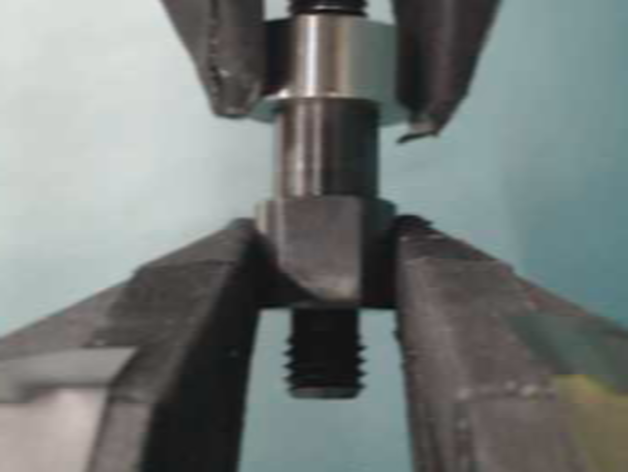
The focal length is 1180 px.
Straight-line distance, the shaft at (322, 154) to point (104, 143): 17 centimeters.
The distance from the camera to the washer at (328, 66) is 14 centimeters.
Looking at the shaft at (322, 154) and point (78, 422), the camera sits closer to point (78, 422).
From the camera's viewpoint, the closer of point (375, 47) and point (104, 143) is point (375, 47).
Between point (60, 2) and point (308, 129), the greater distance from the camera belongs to point (60, 2).
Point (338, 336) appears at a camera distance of 14 centimeters.
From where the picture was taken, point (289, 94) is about 14 centimeters away.
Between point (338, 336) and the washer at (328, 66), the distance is 3 centimeters.
